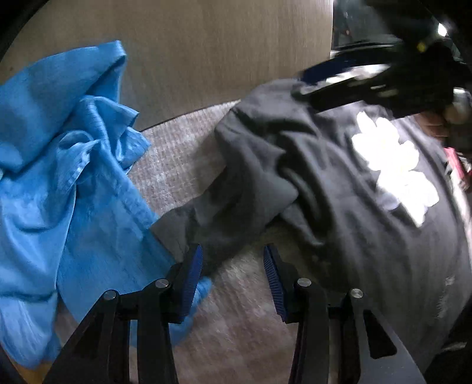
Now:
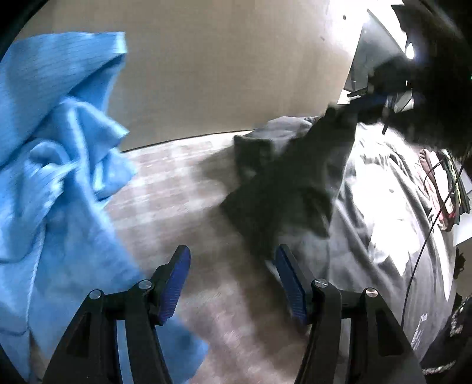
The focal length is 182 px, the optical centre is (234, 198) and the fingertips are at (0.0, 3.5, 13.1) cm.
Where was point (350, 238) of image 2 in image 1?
[354, 183]
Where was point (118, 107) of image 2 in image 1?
[128, 95]
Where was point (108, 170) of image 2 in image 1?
[127, 145]
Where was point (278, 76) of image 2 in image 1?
[260, 47]
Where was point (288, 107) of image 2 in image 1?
[277, 73]
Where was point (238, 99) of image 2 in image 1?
[228, 72]
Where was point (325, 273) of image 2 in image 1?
[331, 214]
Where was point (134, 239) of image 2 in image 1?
[153, 194]
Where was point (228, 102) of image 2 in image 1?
[220, 77]
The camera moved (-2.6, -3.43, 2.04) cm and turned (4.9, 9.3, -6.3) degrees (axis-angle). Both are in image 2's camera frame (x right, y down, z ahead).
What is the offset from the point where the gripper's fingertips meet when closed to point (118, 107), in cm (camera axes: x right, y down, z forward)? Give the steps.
Same point in image 1: (128, 95)
Lens distortion: too large to triangulate
Depth: about 13.0 cm
Right of the camera: about -11.0 cm
Down from the camera: about -8.6 cm
Offset = (right, down, depth) - fingertips = (-11.0, -8.6, 13.0) - (0.0, 3.5, 13.1) = (-11.0, -12.1, -0.1) cm
Between the fingers? no
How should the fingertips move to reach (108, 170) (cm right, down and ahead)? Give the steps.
Same point in image 1: (127, 145)
Lens distortion: too large to triangulate
Depth: about 13.1 cm
Right of the camera: about -11.1 cm
Down from the camera: about -2.5 cm
Offset = (right, down, depth) - fingertips = (-11.1, -2.5, 13.1) - (0.0, 3.5, 13.1) = (-11.1, -6.0, 0.0) cm
Between the fingers? no
